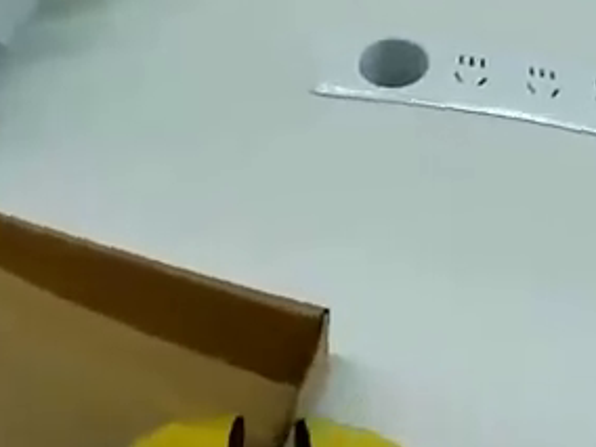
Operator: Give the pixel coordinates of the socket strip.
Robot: [540, 91]
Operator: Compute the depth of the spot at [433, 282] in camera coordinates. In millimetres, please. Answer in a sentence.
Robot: That's 182 millimetres.
